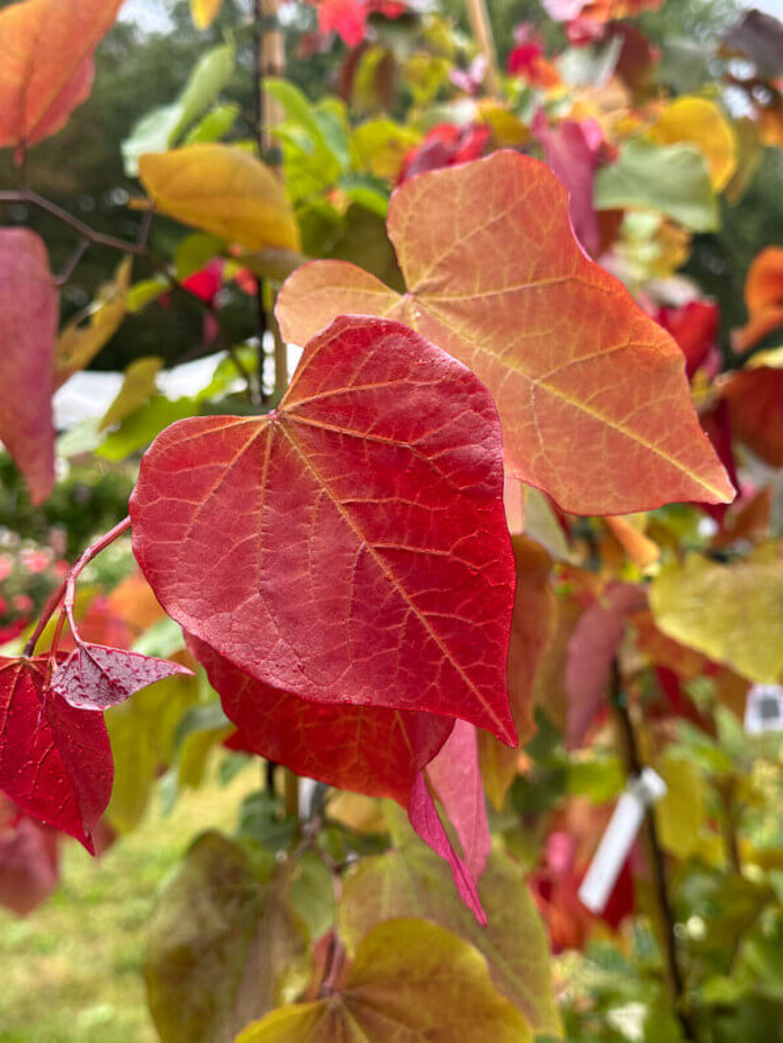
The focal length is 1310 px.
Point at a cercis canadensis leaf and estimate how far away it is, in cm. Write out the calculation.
Location: (533, 336)
Edges: (392, 207), (718, 501)
Span in the image = √((718 − 392)² + (501 − 207)²) = 439 px
True span ≈ 10.6 cm
Depth = focal length × true span ÷ span in the image = 1310 × 10.6 ÷ 439 = 31.6 cm
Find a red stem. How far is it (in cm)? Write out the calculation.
Location: (71, 586)
Edges: (24, 654), (123, 518)
Span in the image = √((123 − 24)² + (654 − 518)²) = 168 px
True span ≈ 3.6 cm
Depth = focal length × true span ÷ span in the image = 1310 × 3.6 ÷ 168 = 28.1 cm
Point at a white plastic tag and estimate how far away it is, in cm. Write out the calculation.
Location: (619, 839)
Edges: (587, 907), (652, 770)
Span in the image = √((652 − 587)² + (907 − 770)²) = 152 px
True span ≈ 9.2 cm
Depth = focal length × true span ÷ span in the image = 1310 × 9.2 ÷ 152 = 79.3 cm
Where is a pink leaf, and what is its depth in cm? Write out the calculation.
Location: (464, 795)
Edges: (455, 724), (478, 880)
Span in the image = √((478 − 455)² + (880 − 724)²) = 158 px
True span ≈ 3.6 cm
Depth = focal length × true span ÷ span in the image = 1310 × 3.6 ÷ 158 = 29.8 cm
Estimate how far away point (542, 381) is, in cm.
31.6
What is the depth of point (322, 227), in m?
0.541
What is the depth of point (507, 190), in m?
0.318
